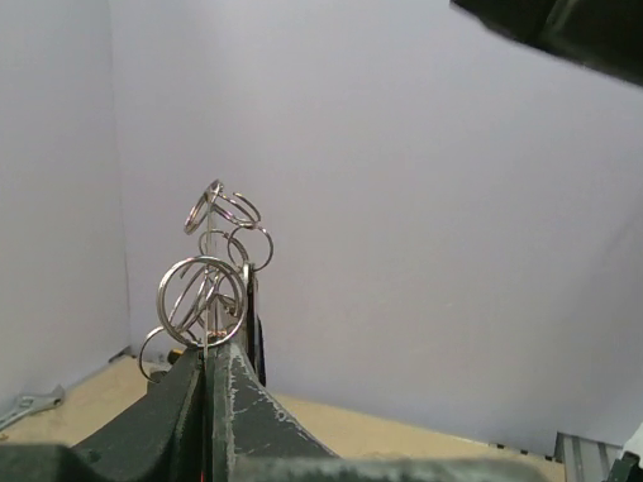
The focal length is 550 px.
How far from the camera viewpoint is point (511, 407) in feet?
2.614

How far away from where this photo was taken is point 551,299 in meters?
0.748

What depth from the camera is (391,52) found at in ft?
2.454

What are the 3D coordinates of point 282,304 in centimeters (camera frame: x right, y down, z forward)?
(-6.5, 10.3, 88.8)

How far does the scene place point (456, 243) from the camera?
77.3 cm

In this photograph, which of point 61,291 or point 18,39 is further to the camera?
point 61,291

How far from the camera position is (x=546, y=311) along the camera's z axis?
75.3 centimetres

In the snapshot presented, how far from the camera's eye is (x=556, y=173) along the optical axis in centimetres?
71.3

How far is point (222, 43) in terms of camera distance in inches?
32.57

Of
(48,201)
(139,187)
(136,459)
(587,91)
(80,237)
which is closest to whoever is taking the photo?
(136,459)

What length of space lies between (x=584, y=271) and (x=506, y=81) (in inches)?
10.05

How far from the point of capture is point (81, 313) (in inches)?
34.79

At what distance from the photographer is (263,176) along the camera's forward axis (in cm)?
85.1

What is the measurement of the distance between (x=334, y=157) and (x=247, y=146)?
0.144 m

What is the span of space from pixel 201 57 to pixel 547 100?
0.494 meters

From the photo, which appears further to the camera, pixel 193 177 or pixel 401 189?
pixel 193 177

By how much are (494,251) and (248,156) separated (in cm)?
38.4

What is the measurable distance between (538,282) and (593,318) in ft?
0.251

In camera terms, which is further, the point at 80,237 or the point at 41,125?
the point at 80,237

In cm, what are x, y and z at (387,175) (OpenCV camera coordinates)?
(9.0, -9.2, 78.5)

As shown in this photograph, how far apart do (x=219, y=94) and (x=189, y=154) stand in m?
0.114

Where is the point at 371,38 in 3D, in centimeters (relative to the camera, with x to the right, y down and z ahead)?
(6.4, -27.2, 75.3)

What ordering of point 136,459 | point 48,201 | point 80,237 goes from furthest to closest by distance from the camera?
point 80,237 → point 48,201 → point 136,459
